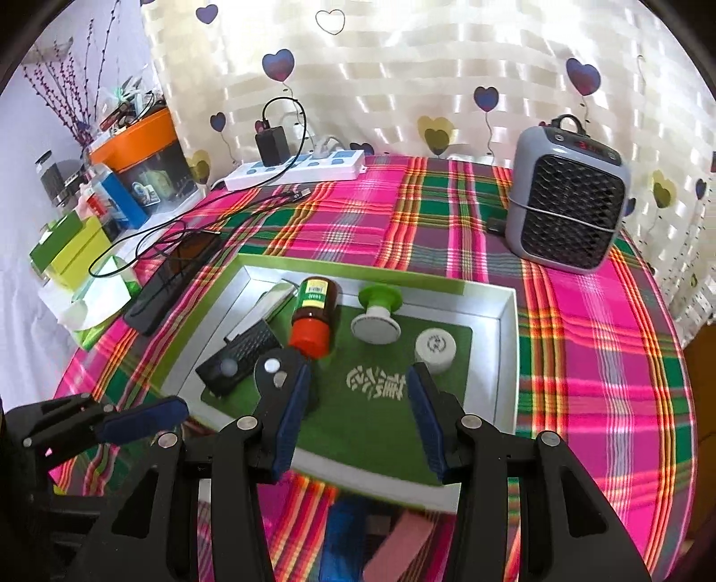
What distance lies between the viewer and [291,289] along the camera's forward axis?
23.4 centimetres

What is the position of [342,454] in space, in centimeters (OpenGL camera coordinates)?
(-0.8, -9.4, -14.9)

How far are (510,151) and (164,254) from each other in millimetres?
577

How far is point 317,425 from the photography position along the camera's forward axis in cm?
16.4

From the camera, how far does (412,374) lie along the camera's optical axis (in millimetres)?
111

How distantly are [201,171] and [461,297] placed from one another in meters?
0.529

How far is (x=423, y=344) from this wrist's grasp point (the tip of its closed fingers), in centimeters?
6.0

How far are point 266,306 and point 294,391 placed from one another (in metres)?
0.141

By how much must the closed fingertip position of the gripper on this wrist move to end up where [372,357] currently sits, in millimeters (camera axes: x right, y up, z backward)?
(11, -3, -62)

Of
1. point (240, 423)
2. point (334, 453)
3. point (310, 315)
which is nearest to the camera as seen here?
point (240, 423)

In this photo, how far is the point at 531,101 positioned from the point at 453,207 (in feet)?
0.823

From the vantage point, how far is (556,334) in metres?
0.176

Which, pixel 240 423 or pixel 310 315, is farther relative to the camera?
pixel 310 315

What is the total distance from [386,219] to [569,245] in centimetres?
20.1

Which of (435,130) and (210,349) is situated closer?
(210,349)

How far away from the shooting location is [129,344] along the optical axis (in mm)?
234

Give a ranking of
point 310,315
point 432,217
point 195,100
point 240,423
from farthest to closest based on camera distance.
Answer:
point 195,100
point 432,217
point 310,315
point 240,423

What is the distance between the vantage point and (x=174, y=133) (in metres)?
0.369

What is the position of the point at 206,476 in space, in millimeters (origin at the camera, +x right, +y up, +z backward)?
(-45, -53, -62)

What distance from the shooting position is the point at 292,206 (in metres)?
0.356

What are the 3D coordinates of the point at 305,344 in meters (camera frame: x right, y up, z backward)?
(-0.033, -0.029, -0.180)

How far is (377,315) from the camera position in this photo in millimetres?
174

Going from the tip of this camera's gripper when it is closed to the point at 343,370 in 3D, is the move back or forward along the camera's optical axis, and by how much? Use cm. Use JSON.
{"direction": "forward", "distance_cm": 5.8}

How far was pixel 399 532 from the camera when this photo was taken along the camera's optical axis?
0.328ft

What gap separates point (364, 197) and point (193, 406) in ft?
1.020

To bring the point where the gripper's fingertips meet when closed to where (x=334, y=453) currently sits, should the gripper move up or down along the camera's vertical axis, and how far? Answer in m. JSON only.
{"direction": "down", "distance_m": 0.058}
